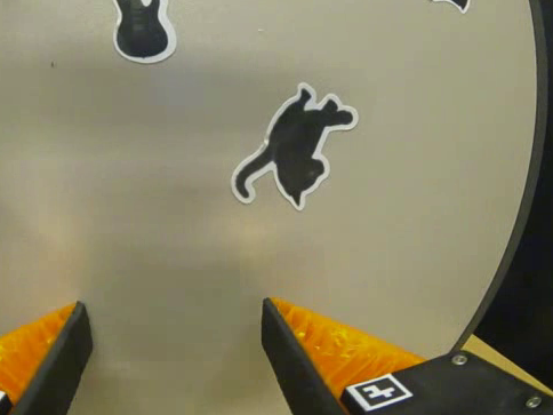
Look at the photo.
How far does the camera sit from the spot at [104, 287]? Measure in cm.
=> I'd estimate 13.8 centimetres.
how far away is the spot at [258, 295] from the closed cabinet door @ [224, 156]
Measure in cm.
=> Close to 7.4 centimetres.
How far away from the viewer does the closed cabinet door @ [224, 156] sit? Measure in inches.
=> The depth is 5.4 inches.
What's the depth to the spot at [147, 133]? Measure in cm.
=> 12.3 centimetres from the camera.
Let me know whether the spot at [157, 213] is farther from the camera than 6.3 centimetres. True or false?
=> true
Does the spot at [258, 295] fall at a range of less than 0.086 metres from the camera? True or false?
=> false
